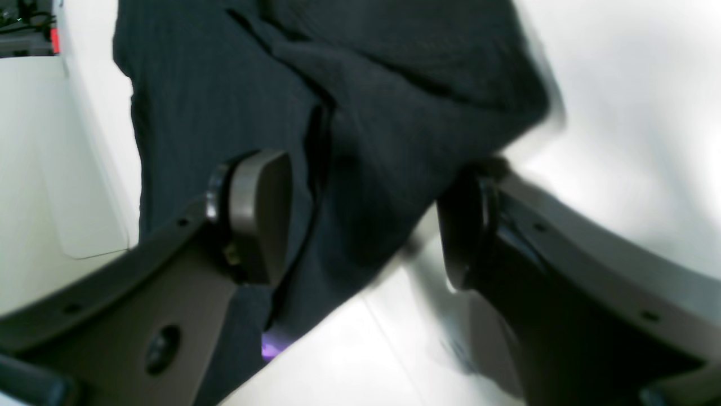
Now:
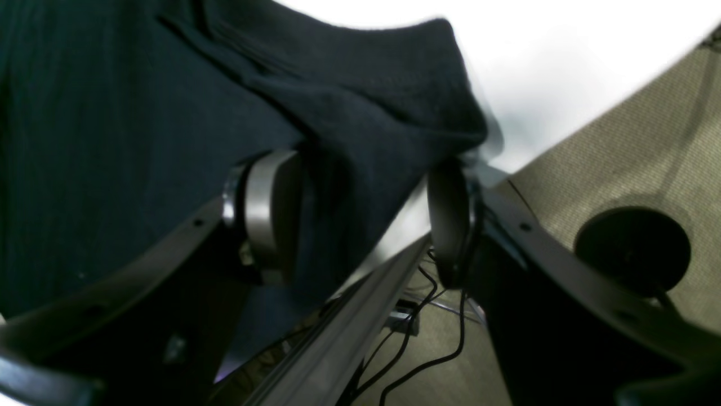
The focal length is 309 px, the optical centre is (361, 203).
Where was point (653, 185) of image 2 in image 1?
out of view
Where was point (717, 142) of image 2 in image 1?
out of view
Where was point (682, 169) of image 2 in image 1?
out of view
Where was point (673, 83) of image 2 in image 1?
out of view
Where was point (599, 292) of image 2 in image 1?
on the gripper
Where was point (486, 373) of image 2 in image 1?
out of view
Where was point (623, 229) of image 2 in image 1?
out of view
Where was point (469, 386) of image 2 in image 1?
out of view
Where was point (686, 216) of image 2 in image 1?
out of view
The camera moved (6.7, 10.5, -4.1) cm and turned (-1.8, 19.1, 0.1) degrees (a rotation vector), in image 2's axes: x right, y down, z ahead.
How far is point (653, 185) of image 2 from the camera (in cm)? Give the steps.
In image 1: out of view, so can't triangulate
Estimated depth: about 65.9 cm
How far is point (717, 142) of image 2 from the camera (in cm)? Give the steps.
In image 1: out of view, so can't triangulate
Estimated depth: about 60.0 cm
